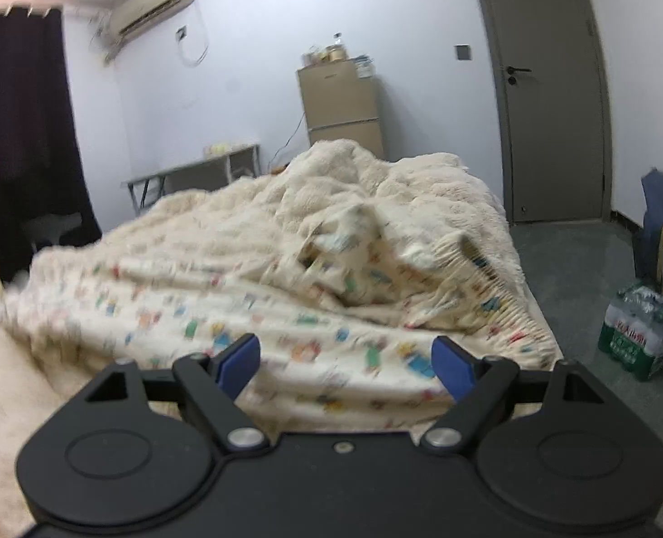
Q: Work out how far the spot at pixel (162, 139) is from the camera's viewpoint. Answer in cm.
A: 235.9
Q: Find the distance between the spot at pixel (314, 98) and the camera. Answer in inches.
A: 61.8
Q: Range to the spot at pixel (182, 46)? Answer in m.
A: 1.994
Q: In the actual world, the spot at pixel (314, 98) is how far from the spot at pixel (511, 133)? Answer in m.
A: 1.207
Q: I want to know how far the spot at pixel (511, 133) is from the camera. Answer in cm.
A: 174.0
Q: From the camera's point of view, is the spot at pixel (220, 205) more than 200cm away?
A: Nope
